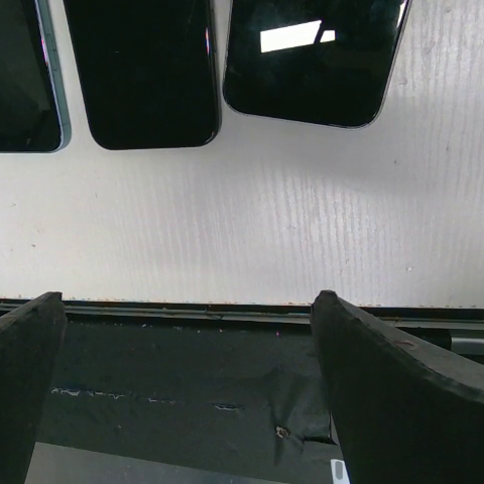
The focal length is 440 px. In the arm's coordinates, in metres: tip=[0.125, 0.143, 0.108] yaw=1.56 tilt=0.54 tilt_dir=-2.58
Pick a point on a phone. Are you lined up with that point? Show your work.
Phone: pixel (313, 47)
Spot straight below the gripper: (246, 207)
Error right in the picture ≈ 0.026 m
Error up in the picture ≈ 0.078 m
Picture right, in the arm's axes = (cos(yaw), sin(yaw)) = (cos(1.56), sin(1.56)) = (0.011, 1.000)
Picture up, in the arm's axes = (-sin(yaw), cos(yaw)) = (-1.000, 0.011)
Move = error right × picture right + error up × picture up = 0.026 × (0.011, 1.000) + 0.078 × (-1.000, 0.011) = (-0.078, 0.027) m
New position = tip + move = (0.125, 0.143) + (-0.078, 0.027) = (0.047, 0.170) m
Length of the move = √((-0.078)² + 0.027²) = 0.083 m
Lined up (within 0.02 m)? 0.083 ≥ 0.02, so no
